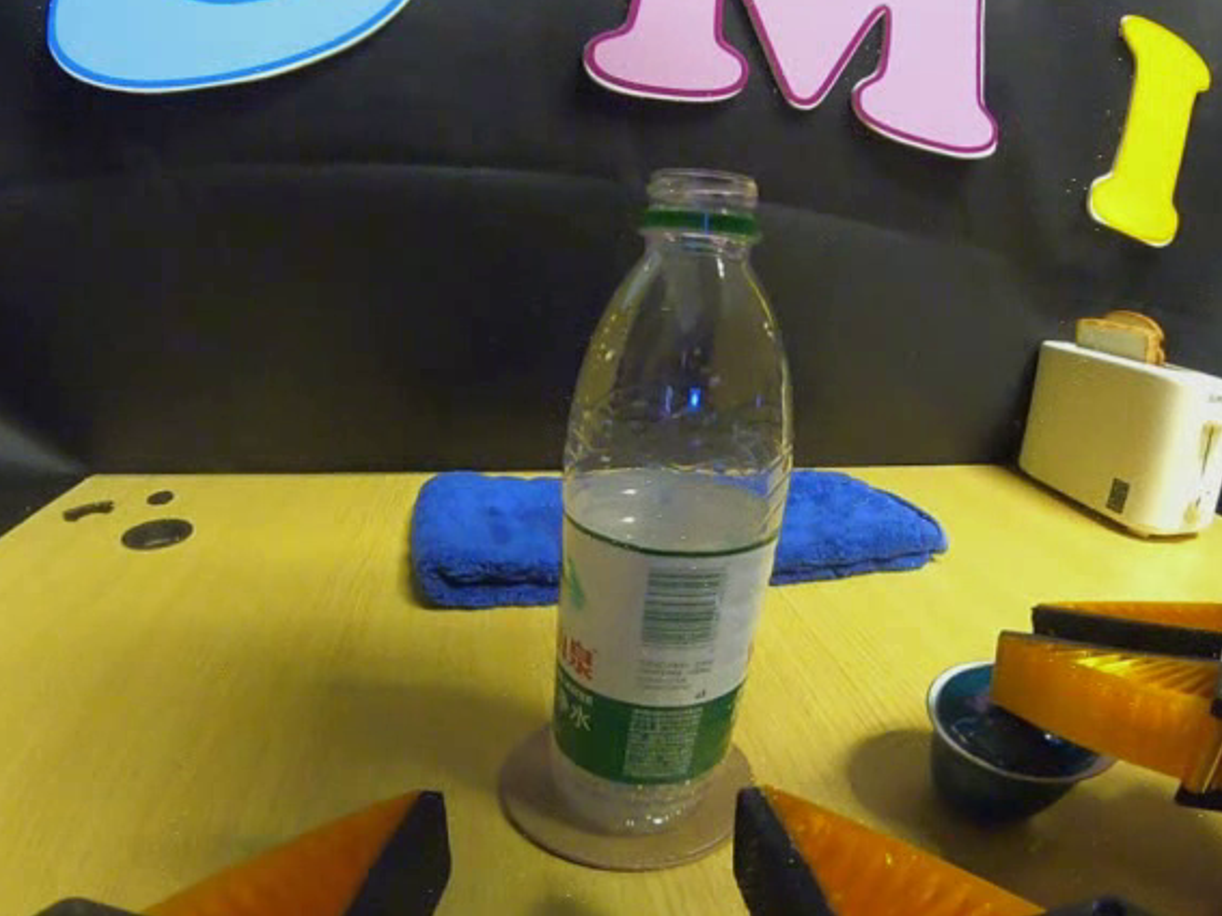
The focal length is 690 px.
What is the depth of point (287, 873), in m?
0.102
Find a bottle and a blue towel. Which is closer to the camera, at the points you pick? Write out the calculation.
Bottle: at (675, 421), depth ≈ 15.7 cm
Blue towel: at (858, 529), depth ≈ 43.1 cm
Compare the depths: 15.7 < 43.1
Answer: bottle
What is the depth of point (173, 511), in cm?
45.8
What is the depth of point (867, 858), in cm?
10.5
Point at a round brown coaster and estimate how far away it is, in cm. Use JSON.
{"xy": [619, 852], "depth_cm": 20.3}
